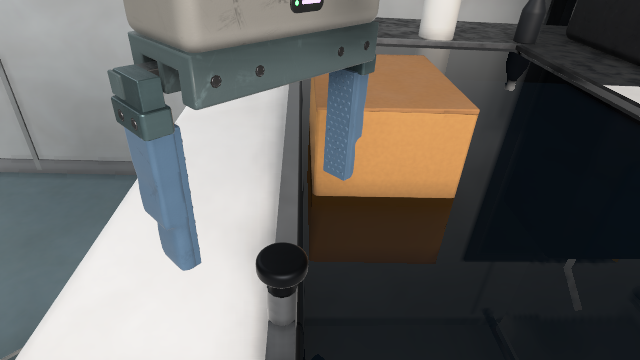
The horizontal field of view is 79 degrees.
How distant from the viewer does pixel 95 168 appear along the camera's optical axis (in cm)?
207.9

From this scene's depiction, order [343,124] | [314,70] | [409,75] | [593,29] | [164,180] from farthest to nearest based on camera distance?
1. [593,29]
2. [409,75]
3. [343,124]
4. [314,70]
5. [164,180]

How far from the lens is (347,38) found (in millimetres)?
186

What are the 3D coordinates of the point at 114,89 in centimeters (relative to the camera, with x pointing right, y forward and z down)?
(-7.9, 14.7, -3.5)

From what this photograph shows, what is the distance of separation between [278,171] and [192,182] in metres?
0.110

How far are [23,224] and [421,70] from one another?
1928 millimetres

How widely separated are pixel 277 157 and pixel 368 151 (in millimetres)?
173

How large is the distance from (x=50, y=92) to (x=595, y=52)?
225.6 cm

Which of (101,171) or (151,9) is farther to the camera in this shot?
(101,171)

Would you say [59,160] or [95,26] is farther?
[59,160]

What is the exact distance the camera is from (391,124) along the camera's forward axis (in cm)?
40.1

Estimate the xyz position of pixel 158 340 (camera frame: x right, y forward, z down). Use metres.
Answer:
(-0.124, 0.297, 0.123)

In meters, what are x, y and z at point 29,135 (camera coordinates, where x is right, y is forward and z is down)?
(-1.483, 1.967, -0.227)

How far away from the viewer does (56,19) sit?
1686mm

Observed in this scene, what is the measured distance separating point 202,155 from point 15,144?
2.032 meters

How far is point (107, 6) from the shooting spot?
166.7 centimetres

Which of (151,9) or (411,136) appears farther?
(411,136)

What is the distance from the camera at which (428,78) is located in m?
0.483

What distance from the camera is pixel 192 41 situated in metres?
0.129

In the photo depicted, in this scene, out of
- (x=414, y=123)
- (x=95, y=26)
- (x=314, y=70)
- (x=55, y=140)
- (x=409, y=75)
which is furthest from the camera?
(x=55, y=140)

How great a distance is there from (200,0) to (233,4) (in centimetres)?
1.3

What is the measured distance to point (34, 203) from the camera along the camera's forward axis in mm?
1854

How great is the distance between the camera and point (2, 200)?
1.861 meters
